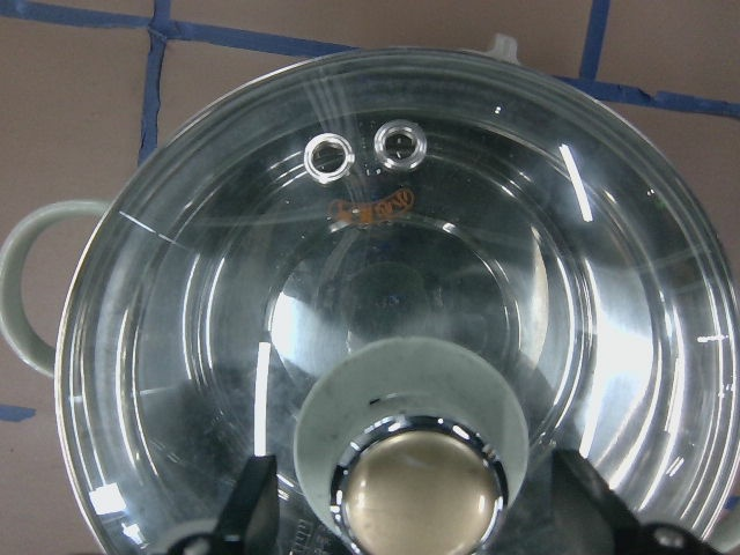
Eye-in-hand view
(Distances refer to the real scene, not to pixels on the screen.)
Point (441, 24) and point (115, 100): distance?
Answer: 188 millimetres.
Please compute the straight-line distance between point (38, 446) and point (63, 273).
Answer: 112 millimetres.
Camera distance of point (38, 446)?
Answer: 335 millimetres.
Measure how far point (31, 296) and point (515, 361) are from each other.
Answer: 282 millimetres.
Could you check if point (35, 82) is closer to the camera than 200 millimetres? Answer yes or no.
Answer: No.
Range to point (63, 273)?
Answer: 319 millimetres.
